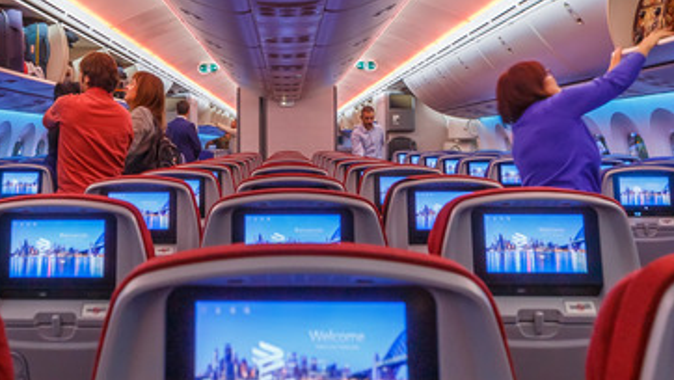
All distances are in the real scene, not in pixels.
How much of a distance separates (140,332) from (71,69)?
452 inches

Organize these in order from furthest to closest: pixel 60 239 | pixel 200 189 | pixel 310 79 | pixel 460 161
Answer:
1. pixel 310 79
2. pixel 460 161
3. pixel 200 189
4. pixel 60 239

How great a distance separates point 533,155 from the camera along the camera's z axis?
3.78m

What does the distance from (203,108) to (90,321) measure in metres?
30.3

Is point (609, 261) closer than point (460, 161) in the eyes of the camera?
Yes

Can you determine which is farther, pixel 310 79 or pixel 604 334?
pixel 310 79

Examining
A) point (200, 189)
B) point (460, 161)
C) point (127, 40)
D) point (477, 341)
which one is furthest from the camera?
point (127, 40)

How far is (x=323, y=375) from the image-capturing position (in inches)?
54.1

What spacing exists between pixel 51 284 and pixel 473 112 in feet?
60.7

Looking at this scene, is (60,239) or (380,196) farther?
(380,196)

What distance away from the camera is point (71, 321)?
2666 millimetres

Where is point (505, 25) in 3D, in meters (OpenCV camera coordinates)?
(2.70, -2.72, 10.16)

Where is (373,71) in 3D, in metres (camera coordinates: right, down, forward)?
(1.15, -4.06, 20.88)

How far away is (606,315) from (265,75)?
521 inches

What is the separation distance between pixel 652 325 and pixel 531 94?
2.90 meters

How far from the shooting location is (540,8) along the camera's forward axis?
28.5 feet

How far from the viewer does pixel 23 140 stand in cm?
1582

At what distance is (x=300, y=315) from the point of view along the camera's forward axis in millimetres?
1355

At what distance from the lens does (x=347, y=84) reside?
2427 centimetres

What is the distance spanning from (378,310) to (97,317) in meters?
1.76

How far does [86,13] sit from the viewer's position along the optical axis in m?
9.95

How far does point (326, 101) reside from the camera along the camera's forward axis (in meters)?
20.9

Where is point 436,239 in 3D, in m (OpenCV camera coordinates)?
(0.39, 0.19, 2.58)
